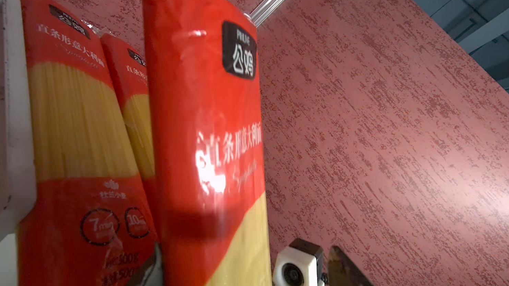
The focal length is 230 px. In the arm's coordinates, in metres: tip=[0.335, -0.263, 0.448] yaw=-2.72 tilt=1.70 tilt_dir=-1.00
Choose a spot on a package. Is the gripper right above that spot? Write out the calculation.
Package: pixel (200, 36)
Spot straight below the gripper: (247, 258)
Gap right in the picture ≈ -0.071 m
Gap up in the picture ≈ 0.005 m
Picture right, in the arm's axes = (cos(yaw), sin(yaw)) = (cos(-2.72), sin(-2.72)) = (-0.912, -0.409)
Picture up, in the arm's axes = (-sin(yaw), cos(yaw)) = (0.409, -0.912)
Move = gap right × picture right + gap up × picture up = -0.071 × (-0.912, -0.409) + 0.005 × (0.409, -0.912) = (0.067, 0.024) m
Target = tip + move = (0.335, -0.263) + (0.067, 0.024) = (0.402, -0.239) m
Length of the move = √(0.067² + 0.024²) = 0.071 m
Lined up (within 0.02 m)? 0.071 ≥ 0.02, so no
